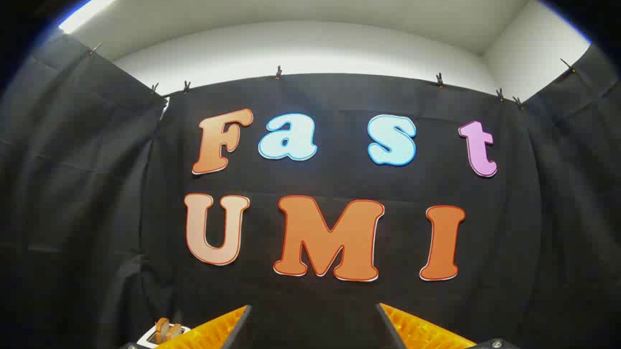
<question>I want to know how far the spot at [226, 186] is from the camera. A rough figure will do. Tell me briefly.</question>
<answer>Roughly 87cm from the viewpoint.</answer>
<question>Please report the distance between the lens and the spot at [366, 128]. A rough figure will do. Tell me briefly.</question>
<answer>Somewhere near 85cm.</answer>
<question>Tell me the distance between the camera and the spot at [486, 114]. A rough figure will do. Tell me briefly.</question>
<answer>Somewhere near 80cm.</answer>
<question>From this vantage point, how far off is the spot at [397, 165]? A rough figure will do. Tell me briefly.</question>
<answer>Maybe 78cm.</answer>
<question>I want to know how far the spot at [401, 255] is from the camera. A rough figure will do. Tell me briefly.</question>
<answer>The depth is 68cm.</answer>
